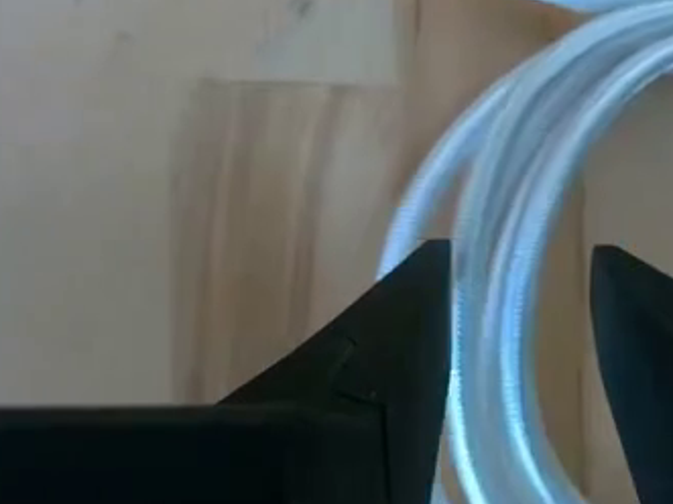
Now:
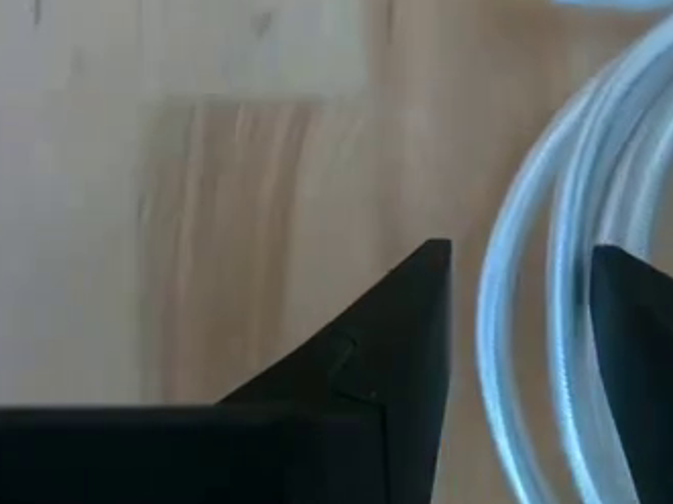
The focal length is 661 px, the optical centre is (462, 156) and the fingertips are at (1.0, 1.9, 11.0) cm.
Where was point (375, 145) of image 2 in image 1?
[403, 134]
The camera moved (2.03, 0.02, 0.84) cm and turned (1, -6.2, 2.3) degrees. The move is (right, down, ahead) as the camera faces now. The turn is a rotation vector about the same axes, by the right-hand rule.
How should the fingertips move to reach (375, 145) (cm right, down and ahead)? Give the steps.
Match in image 1: (403, 134)
Lens distortion: small
Without the rotation = (403, 134) rotated by (-1, 6.2, -2.3) degrees = (474, 147)
Disparity in x = 474 - 375 = 99 px
Pixels from centre = 474 - 462 = 12 px
Depth = (focal length * move right - pixels from centre * move ahead) / disparity = (661 * 2.03 - 12 * 0.84) / 99 = (1341.83 - 10.08) / 99 = 1331.75 / 99 = 13.5 cm
Right of the camera = (x - centre x) * depth / focal length = (375 - 462) * 13.5 / 661 = -1.8 cm
Down from the camera = (y - centre y) * depth / focal length = (145 - 156) * 13.5 / 661 = -0.2 cm
From the fingertips = (right, down, depth) - fingertips = (-1.8, -0.2, 13.5) - (1.0, 1.9, 11.0) = (-2.8, -2.1, 2.5) cm
Between the fingers? no
